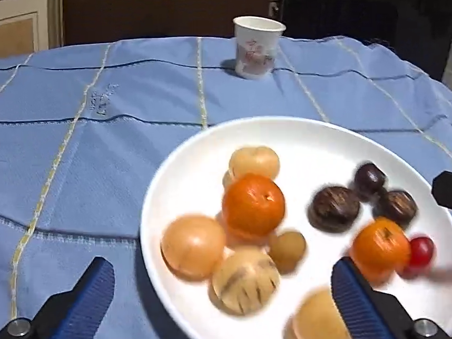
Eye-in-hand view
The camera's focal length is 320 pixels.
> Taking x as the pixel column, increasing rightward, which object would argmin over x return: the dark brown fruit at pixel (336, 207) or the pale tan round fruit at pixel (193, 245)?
the pale tan round fruit
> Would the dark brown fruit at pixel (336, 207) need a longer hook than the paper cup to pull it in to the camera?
no
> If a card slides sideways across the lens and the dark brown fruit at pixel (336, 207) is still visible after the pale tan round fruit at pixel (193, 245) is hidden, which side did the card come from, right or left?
left
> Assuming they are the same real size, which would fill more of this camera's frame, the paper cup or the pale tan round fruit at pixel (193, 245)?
the pale tan round fruit
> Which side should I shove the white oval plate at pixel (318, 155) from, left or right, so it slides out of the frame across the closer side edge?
left
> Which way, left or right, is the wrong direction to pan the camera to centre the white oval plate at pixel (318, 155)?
left
